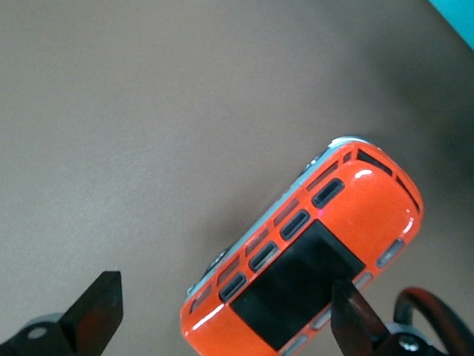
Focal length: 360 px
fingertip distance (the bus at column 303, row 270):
3.5 centimetres
